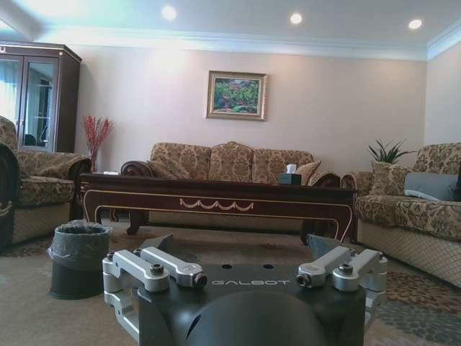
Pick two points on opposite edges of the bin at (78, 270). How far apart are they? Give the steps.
True span ≈ 34.0 cm
Edge pixels: (78, 220), (78, 298)
Apparent span = 298 - 220 = 78 px
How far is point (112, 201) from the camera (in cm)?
166.7
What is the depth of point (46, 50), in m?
3.294
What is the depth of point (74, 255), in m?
1.073
